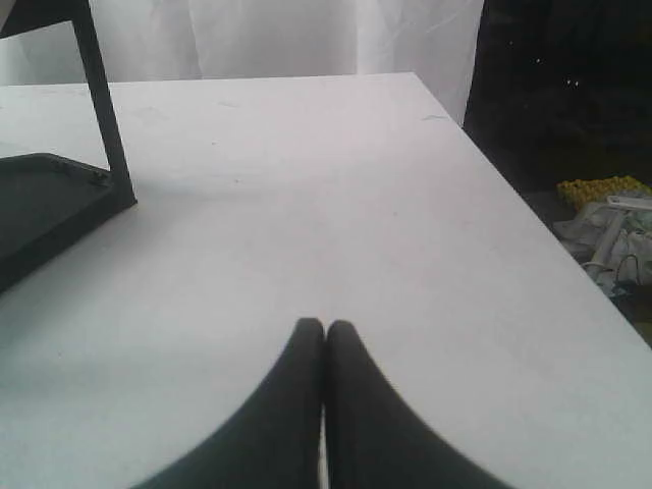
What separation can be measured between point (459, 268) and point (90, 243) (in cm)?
28.8

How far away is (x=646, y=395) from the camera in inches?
11.06

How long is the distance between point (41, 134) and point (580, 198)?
2.602 meters

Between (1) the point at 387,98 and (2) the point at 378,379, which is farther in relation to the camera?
(1) the point at 387,98

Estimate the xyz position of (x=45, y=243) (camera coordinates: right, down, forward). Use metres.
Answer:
(-0.209, 0.015, 0.379)

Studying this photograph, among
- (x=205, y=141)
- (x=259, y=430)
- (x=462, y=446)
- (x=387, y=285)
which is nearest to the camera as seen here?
(x=259, y=430)

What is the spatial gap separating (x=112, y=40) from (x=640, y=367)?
0.735 m

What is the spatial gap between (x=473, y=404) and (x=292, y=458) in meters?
0.239

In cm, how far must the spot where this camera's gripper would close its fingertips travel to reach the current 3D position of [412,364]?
19.3

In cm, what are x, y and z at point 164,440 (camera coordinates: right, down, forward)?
(-8.3, 11.2, 26.2)

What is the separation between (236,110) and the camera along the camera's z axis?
2.040ft

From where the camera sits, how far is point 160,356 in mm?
307

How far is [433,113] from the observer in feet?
2.003

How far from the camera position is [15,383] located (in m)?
0.292

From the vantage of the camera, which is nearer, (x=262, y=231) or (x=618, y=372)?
(x=618, y=372)

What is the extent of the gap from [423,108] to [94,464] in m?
0.512

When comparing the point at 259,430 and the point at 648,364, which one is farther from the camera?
the point at 648,364

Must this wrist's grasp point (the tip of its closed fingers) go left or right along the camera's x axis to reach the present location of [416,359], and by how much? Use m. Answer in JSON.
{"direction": "right", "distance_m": 0.055}

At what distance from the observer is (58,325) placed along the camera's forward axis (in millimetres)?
329

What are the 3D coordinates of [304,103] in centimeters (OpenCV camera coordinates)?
(-2.6, -15.4, 64.1)

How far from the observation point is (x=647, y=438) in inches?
10.22

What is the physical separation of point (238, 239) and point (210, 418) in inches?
6.31

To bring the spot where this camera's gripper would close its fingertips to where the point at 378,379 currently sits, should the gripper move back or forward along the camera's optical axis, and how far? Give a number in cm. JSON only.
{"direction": "back", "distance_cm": 3.2}

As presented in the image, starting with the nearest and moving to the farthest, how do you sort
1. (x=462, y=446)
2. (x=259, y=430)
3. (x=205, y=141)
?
(x=259, y=430) → (x=462, y=446) → (x=205, y=141)

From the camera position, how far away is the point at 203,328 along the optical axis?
32.5cm

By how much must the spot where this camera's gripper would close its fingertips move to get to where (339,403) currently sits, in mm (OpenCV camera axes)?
(3, -3, -38)

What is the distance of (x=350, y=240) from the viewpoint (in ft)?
1.314
